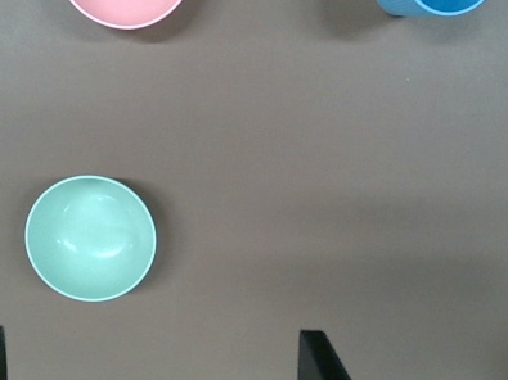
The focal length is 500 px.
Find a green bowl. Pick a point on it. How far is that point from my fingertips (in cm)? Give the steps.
Where the fingertips would meet: pixel (156, 340), depth ≈ 16.4 cm
Green bowl: pixel (90, 229), depth ≈ 56.1 cm
Forward = object depth - fingertip depth = 56.1 - 16.4 = 39.7 cm
Right of the fingertips ≈ -10.1 cm
Down from the fingertips ≈ 1.8 cm
Straight-line distance = √(forward² + right² + down²) = √(39.7² + (-10.1)² + 1.8²) = 41.0 cm
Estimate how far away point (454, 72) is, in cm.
53.8
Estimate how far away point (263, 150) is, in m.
0.55
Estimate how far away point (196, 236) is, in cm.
56.8
